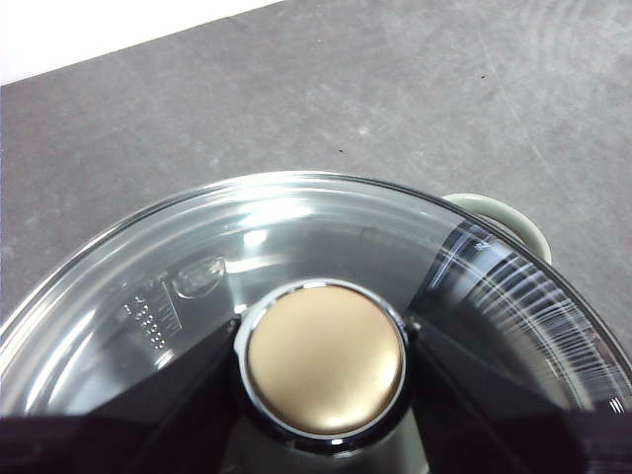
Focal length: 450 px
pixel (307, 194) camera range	8.2 inches
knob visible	1
